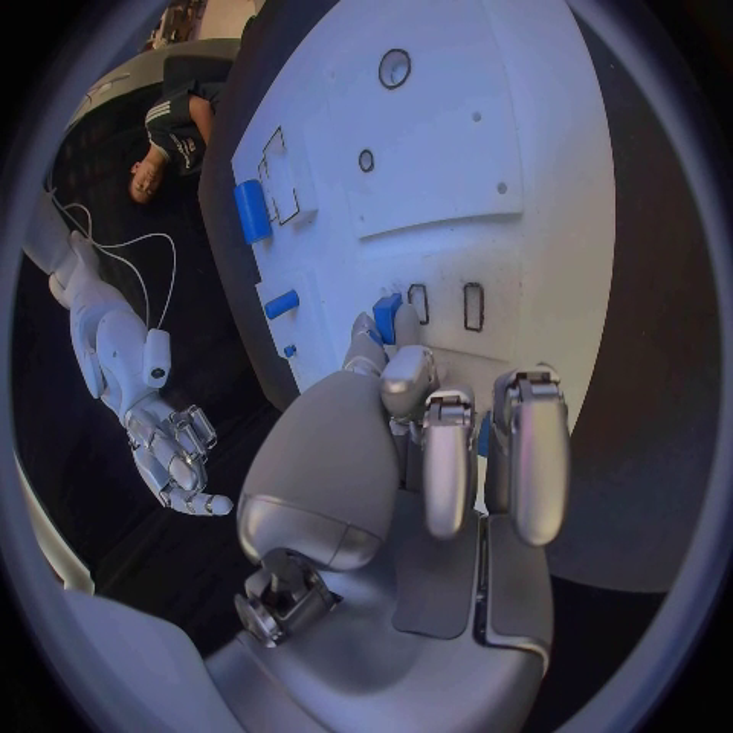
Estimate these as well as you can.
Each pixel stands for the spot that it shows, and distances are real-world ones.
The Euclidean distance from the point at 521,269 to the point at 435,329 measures 0.065 metres.
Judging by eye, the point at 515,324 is 0.107 metres from the camera.
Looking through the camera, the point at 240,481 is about 0.708 metres away.
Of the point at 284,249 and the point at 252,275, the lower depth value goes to the point at 284,249.
